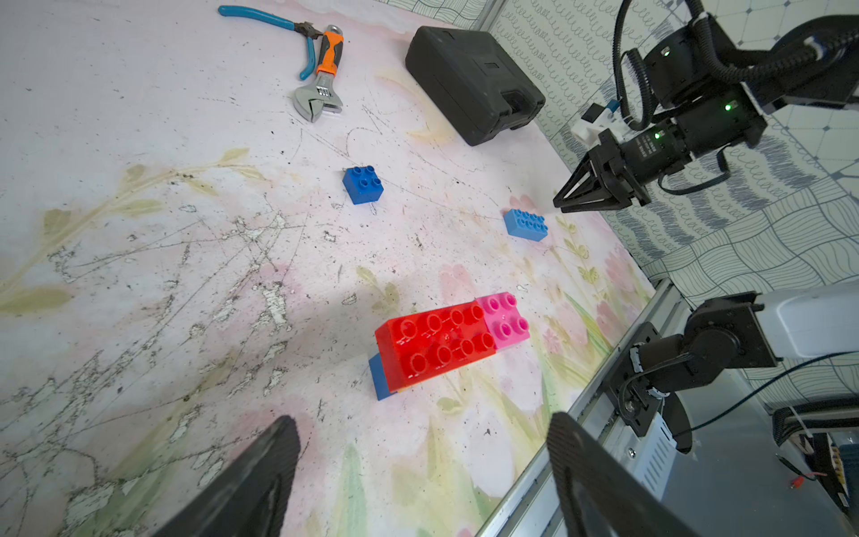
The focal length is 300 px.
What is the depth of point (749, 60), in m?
0.293
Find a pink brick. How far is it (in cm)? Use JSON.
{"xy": [505, 323], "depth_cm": 18.4}
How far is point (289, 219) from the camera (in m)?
0.281
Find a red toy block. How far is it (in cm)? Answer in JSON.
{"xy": [431, 342], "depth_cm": 16.0}
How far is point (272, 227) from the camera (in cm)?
27.0
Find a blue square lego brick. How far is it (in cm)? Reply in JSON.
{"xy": [362, 183], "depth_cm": 31.9}
